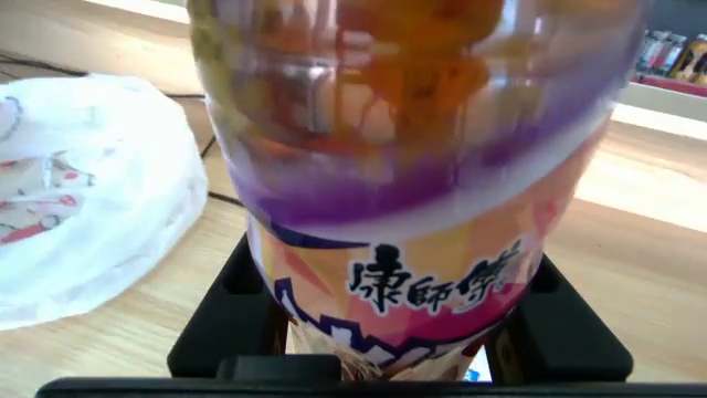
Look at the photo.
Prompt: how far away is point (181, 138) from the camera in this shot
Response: Estimated at 39.7cm.

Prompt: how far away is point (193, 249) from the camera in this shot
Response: Estimated at 36.9cm.

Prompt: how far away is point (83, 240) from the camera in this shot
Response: Estimated at 28.6cm.

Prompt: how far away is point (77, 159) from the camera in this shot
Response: Estimated at 44.6cm.

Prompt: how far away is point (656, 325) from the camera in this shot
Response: Estimated at 37.2cm.

